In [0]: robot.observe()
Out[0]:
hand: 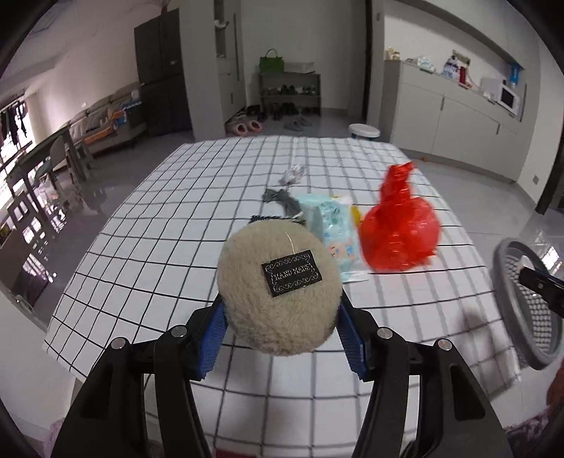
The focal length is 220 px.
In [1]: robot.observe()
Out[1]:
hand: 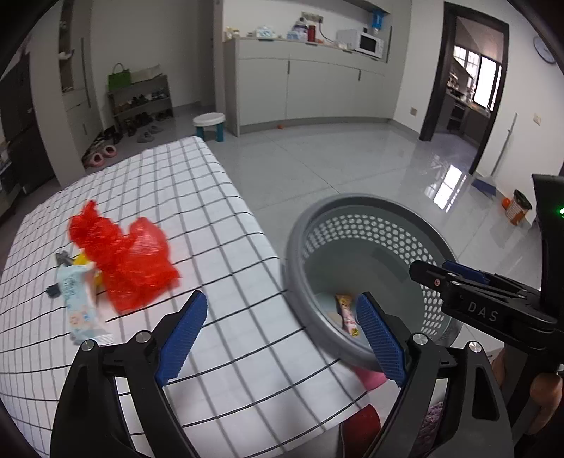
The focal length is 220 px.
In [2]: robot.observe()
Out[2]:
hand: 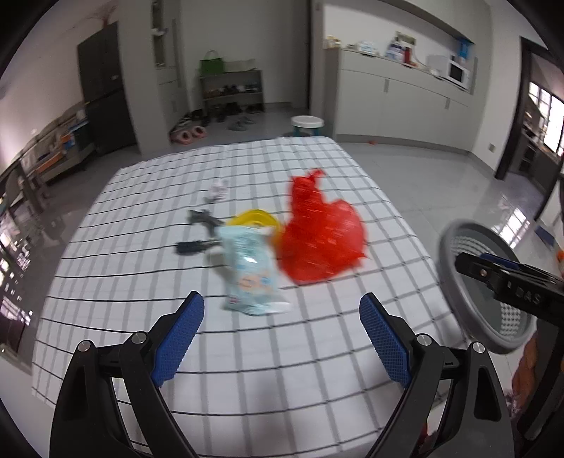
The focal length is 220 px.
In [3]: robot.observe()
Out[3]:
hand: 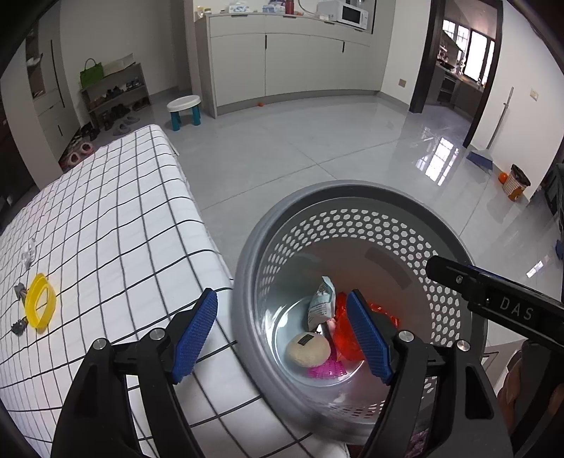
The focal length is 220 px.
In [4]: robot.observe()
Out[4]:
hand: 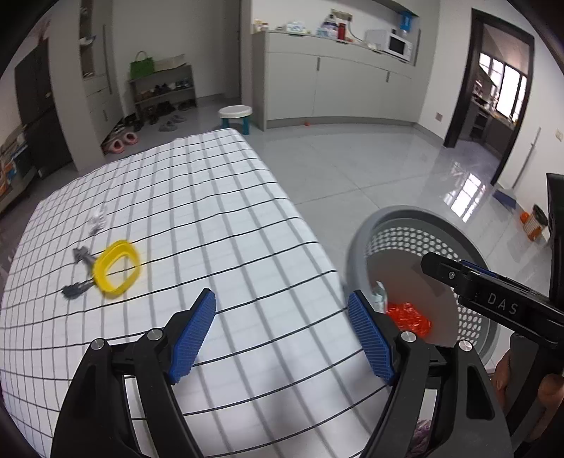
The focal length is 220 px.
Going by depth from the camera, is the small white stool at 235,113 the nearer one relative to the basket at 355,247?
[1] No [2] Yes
[1]
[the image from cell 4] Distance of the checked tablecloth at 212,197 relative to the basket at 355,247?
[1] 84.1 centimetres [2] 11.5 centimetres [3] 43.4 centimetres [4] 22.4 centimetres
[4]
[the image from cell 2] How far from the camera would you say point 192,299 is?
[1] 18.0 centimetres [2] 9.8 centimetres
[2]
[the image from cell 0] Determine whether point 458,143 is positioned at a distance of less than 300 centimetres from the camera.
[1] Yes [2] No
[1]
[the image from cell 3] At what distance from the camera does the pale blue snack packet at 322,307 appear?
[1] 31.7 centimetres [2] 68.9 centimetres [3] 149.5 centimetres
[1]
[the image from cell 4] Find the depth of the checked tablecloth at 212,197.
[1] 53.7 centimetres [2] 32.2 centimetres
[2]
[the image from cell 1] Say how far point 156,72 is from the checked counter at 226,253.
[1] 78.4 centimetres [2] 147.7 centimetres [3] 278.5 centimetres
[3]
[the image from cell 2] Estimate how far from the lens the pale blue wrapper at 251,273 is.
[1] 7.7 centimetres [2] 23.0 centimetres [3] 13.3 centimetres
[2]
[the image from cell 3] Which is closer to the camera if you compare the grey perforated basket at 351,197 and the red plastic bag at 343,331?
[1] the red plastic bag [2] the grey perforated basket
[2]
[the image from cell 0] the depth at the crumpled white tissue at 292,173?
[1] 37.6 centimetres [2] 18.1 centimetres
[1]
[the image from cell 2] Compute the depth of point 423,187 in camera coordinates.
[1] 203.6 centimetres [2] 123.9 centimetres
[2]
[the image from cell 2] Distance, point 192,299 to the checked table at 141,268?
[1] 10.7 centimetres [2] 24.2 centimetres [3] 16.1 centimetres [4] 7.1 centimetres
[2]
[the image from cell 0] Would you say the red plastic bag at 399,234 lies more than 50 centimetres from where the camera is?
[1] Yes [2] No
[2]
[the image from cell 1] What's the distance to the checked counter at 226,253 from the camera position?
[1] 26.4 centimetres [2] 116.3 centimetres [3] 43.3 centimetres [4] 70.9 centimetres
[1]
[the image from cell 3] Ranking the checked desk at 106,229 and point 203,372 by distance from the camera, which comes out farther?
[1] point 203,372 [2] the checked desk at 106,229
[2]
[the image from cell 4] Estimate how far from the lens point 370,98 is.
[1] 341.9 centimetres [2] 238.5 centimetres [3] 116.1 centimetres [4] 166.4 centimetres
[4]
